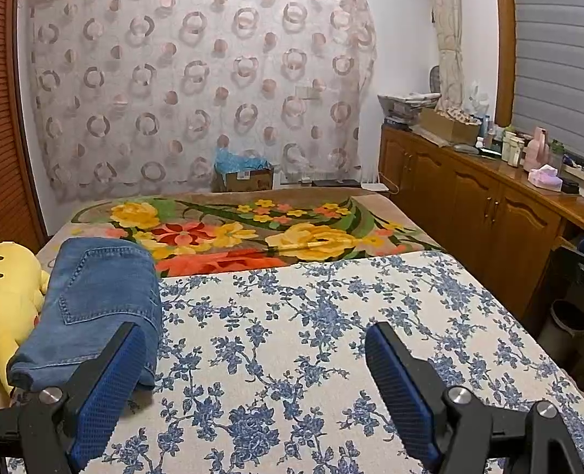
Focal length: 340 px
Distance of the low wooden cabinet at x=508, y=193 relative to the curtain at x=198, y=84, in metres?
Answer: Roughly 1.738 metres.
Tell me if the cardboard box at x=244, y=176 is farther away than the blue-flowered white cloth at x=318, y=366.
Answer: Yes
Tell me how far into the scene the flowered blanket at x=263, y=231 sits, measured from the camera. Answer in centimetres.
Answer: 119.5 centimetres or so.
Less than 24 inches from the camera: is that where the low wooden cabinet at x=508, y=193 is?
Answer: No
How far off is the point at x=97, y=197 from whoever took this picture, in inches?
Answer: I'd say 75.2 inches.
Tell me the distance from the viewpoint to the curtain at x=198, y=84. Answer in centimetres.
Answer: Approximately 178.7 centimetres.
